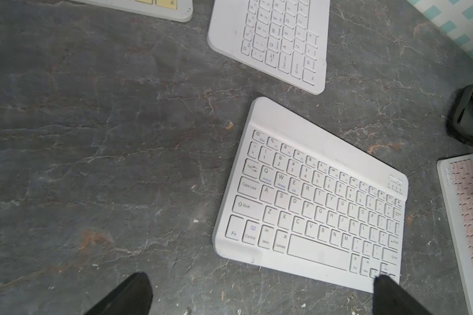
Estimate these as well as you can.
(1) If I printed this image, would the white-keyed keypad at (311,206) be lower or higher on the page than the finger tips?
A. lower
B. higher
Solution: B.
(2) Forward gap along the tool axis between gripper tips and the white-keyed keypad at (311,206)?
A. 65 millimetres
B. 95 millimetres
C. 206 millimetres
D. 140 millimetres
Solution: D.
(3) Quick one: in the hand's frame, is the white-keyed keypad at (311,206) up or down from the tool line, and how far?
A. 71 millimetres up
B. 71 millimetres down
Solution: B.
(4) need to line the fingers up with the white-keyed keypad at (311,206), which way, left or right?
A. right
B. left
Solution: A.
